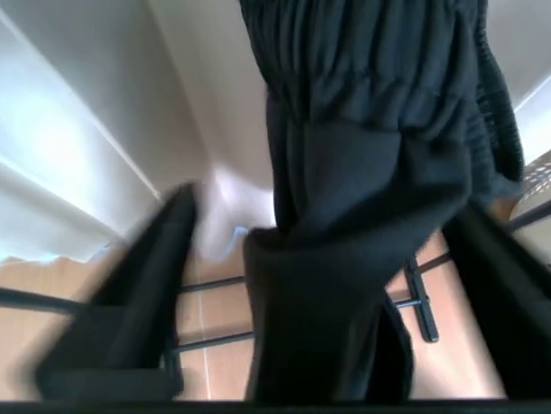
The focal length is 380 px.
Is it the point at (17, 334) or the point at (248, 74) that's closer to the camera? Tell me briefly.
The nearer one is the point at (248, 74).
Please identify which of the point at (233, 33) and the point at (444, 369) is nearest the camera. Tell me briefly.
The point at (233, 33) is closest.
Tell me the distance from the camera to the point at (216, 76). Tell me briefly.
Approximately 19.8 in.
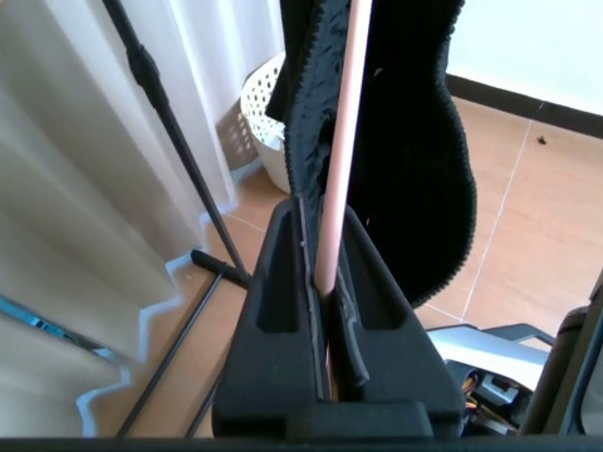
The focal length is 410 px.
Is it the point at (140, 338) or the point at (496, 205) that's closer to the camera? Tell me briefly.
The nearer one is the point at (140, 338).
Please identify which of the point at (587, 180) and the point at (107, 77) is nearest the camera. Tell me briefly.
The point at (107, 77) is closest.
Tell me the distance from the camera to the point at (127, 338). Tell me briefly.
Approximately 43.5 in.
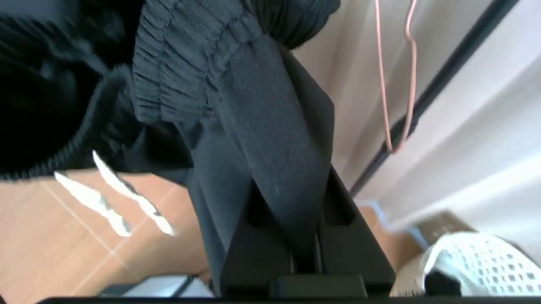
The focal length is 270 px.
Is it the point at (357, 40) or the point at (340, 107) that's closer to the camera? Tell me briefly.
The nearer one is the point at (357, 40).
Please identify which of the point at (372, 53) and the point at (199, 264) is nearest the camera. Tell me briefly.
The point at (372, 53) is closest.
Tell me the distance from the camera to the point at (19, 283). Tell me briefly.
Approximately 41.5 in.
